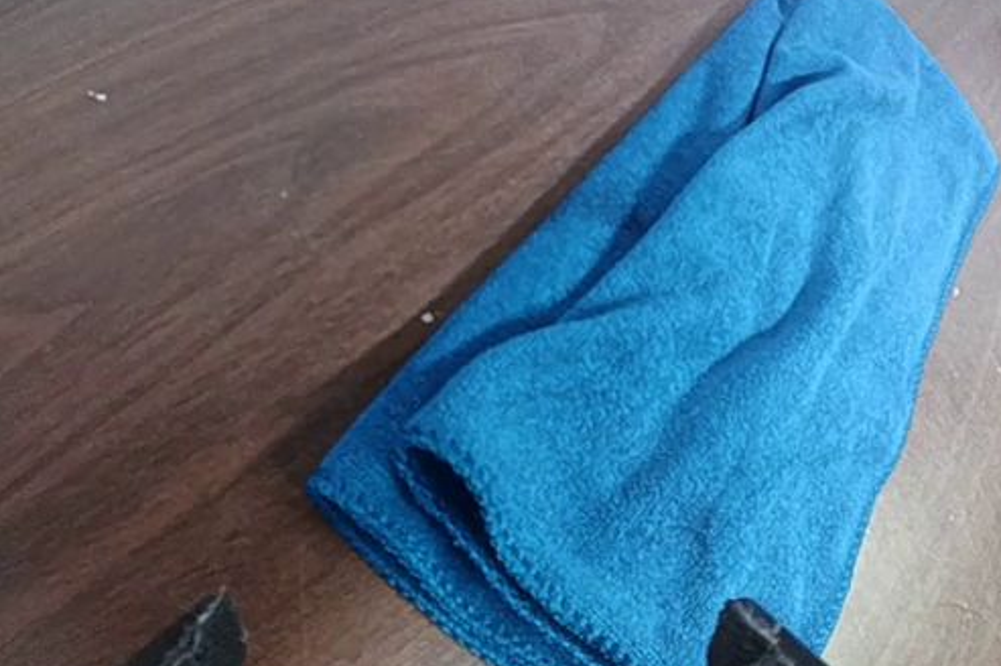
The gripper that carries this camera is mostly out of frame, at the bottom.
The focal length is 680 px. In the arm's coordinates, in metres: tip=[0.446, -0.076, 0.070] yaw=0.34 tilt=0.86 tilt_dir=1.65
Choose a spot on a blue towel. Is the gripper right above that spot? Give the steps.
Blue towel: at (652, 429)
Spot straight below the gripper: (402, 612)
Error right in the image ≈ 0.062 m
Error up in the image ≈ 0.045 m
Image right, in the arm's axes = (cos(yaw), sin(yaw)) = (cos(0.34), sin(0.34)) = (0.943, 0.333)
Image up, in the arm's axes = (-sin(yaw), cos(yaw)) = (-0.333, 0.943)
Move = error right × image right + error up × image up = 0.062 × (0.943, 0.333) + 0.045 × (-0.333, 0.943) = (0.043, 0.063) m
Target = tip + move = (0.446, -0.076) + (0.043, 0.063) = (0.489, -0.013) m
Length of the move = √(0.043² + 0.063²) = 0.076 m
Lined up (within 0.02 m)? 0.076 ≥ 0.02, so no
